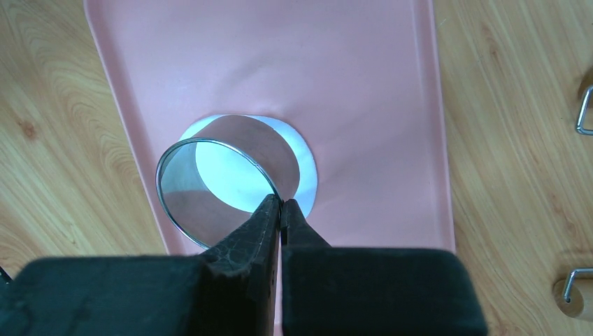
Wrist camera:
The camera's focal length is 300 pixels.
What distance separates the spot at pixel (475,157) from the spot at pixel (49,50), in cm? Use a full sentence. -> The spot at pixel (475,157) and the spot at pixel (49,50) sit about 32.3 cm from each other.
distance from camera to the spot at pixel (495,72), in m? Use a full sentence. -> The spot at pixel (495,72) appears at a camera distance of 0.200 m.
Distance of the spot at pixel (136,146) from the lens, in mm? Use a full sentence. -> The spot at pixel (136,146) appears at a camera distance of 228 mm.
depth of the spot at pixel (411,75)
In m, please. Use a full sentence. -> From the viewpoint of this photo, the spot at pixel (411,75) is 0.203 m away.
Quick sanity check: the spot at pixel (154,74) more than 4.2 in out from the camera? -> yes
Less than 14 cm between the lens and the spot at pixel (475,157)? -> no
